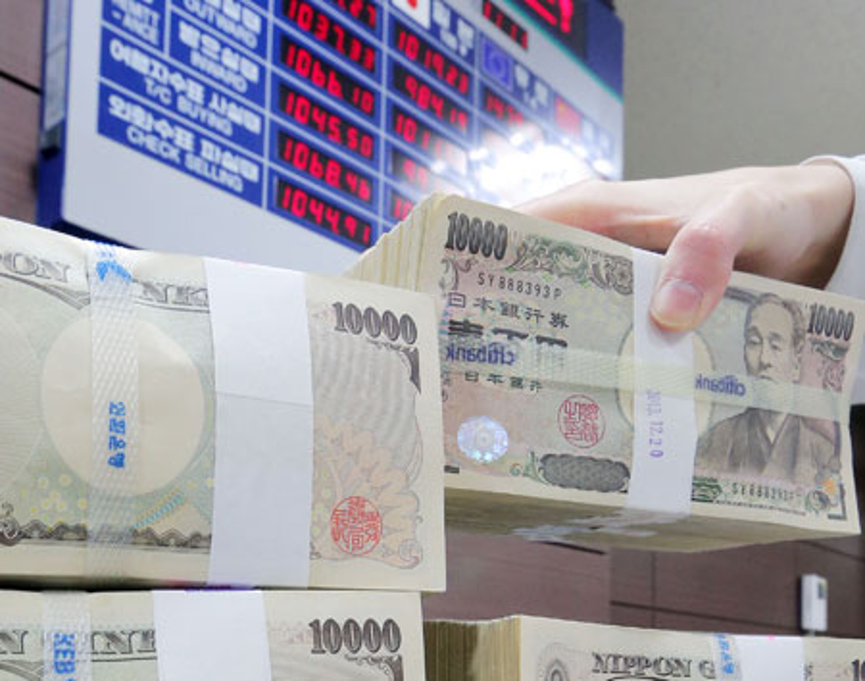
Please tell me the depth of the paper band around bundle located at x=110, y=408 as seen from the camera. About 0.417 m from the camera.
Measure the spot at pixel x=291, y=585 to the spot at pixel x=748, y=397, straight line. About 0.156 m, straight-line.
Determine the distance from the spot at pixel x=829, y=372 to the paper band around bundle located at x=110, y=408. My estimate is 0.228 m.
Tell me the distance from the camera to the spot at pixel x=829, y=372. Estimated at 0.537 m.
From this vantage point, how far off is the spot at pixel x=748, y=397? Maybe 0.516 m.
Estimate depth: the spot at pixel x=291, y=585. 0.433 m, roughly.
Tell me how far into the scene the spot at pixel x=49, y=560 sits, measured from the camera. Its depth is about 0.411 m.
